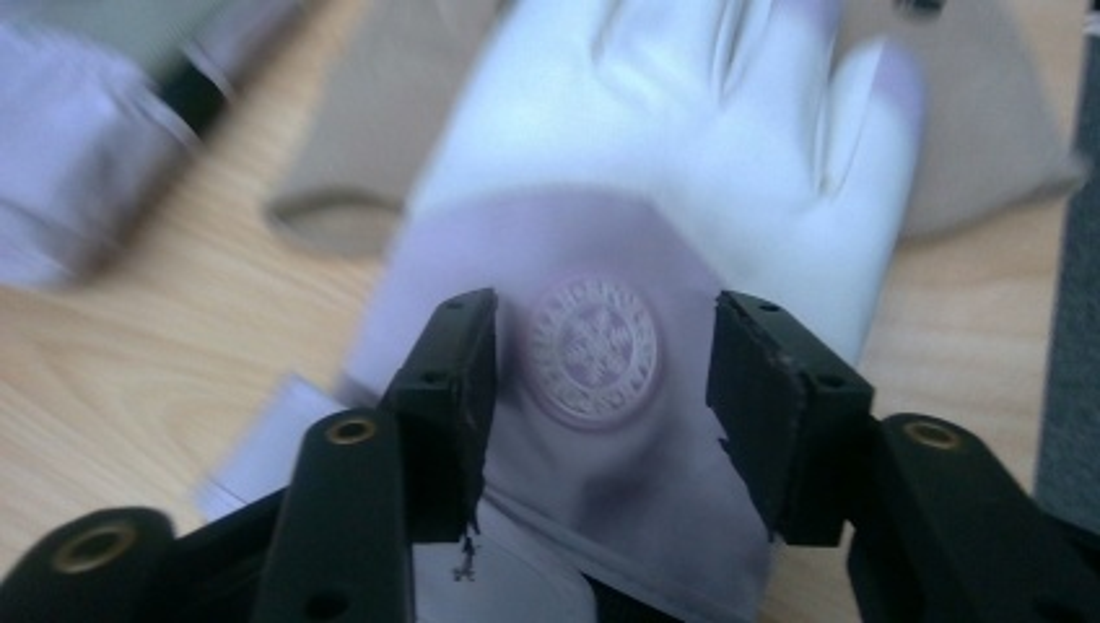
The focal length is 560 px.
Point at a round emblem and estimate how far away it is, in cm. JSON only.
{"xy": [595, 349], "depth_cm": 10.2}
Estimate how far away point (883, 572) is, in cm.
6.3
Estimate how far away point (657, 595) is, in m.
0.098
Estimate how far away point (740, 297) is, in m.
0.094
